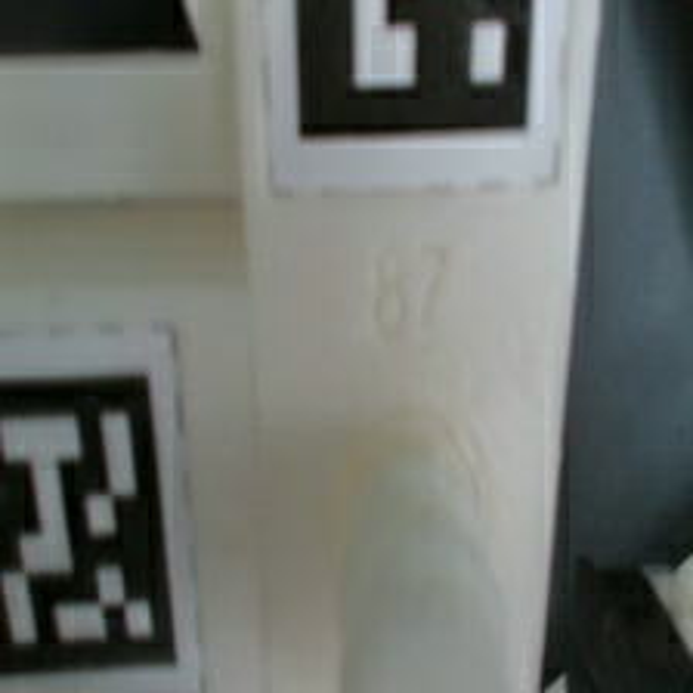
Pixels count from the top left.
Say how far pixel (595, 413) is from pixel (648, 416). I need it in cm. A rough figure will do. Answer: 2 centimeters
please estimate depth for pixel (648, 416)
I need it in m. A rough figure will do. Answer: 0.16 meters
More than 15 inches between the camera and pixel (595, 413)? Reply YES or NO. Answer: NO
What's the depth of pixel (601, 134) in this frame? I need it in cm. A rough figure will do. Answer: 14 centimeters
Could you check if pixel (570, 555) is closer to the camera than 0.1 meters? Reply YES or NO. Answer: NO
